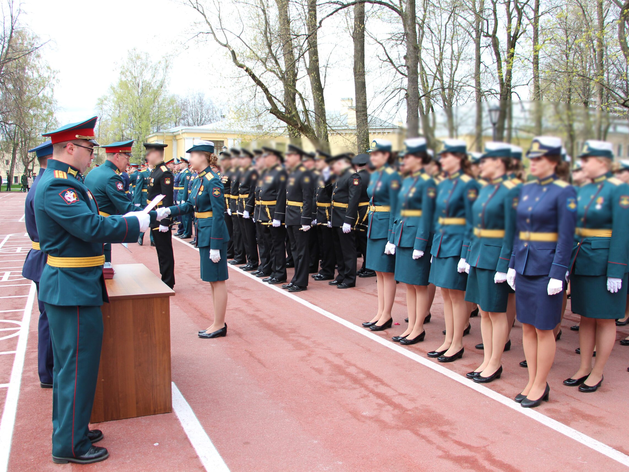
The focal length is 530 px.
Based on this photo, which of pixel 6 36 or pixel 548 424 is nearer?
pixel 548 424

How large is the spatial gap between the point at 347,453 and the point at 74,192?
2.51 metres

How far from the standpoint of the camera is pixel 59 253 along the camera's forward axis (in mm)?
3427

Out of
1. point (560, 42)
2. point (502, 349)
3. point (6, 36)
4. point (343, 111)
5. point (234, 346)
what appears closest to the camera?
point (343, 111)

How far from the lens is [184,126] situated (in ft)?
20.6

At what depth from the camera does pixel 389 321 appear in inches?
260

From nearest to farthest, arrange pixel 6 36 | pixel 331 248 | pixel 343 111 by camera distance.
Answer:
pixel 343 111 → pixel 331 248 → pixel 6 36

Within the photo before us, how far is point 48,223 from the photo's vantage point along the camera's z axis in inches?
133

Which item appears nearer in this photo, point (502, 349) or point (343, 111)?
point (343, 111)

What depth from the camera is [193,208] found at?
590cm

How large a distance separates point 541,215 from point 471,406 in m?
2.86

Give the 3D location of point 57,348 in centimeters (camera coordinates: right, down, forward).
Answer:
(-170, 74, 344)

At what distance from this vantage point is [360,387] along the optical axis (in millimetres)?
4724

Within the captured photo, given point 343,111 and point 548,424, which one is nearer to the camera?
point 343,111

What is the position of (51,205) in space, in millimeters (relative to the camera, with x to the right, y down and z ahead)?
(-1679, -196, 3315)

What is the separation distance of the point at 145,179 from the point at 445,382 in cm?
892

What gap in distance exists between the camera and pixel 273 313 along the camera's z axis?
24.2ft

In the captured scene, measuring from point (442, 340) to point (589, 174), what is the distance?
4.56m

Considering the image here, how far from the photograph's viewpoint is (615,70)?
1289cm

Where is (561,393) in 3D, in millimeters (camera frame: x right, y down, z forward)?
(2159, 1373, 4637)

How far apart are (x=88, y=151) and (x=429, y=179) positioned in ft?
8.77

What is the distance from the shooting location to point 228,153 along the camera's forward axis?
4.12 m

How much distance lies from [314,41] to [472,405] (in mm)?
3748
